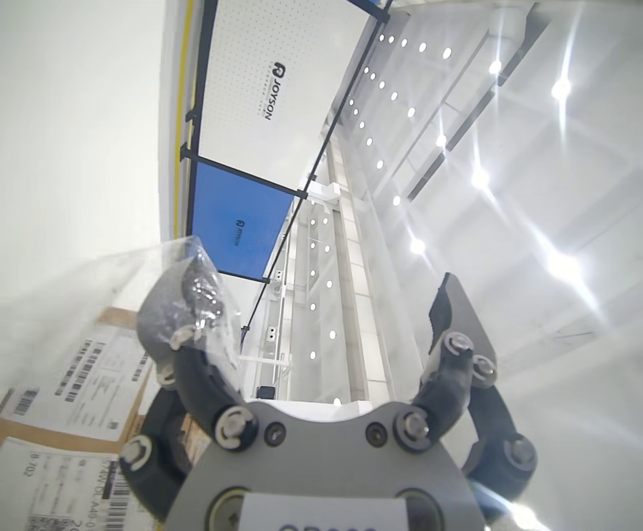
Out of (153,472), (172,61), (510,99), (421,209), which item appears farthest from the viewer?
(421,209)

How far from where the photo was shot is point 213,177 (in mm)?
2286

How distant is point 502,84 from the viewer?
13.041ft

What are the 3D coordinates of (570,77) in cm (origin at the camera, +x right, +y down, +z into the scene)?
(356.8, -277.1, 307.5)

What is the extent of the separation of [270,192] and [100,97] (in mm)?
2328

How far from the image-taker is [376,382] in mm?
5443

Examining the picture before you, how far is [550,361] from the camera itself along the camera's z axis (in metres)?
3.257

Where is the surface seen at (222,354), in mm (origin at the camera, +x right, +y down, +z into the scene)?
(-38, 32, 85)

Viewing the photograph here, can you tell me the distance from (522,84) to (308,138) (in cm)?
422.9

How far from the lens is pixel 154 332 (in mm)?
77

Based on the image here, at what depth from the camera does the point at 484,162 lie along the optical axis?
170.07 inches

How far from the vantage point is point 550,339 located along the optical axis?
3281mm

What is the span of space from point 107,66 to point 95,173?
9.8 cm

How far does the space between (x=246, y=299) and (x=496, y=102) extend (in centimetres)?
549.1

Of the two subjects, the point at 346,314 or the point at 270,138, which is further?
the point at 346,314

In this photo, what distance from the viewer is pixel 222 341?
0.295ft

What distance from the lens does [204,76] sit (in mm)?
1719

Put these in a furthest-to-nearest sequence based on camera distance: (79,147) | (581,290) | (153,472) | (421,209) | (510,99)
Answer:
1. (421,209)
2. (510,99)
3. (581,290)
4. (79,147)
5. (153,472)

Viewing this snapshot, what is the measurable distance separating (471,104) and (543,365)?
4.717 metres

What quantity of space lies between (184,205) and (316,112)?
65.16 inches

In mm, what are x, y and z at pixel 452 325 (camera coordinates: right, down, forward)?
(46, 22, 89)

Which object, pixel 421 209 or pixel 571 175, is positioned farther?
pixel 421 209

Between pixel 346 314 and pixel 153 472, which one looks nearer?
pixel 153 472
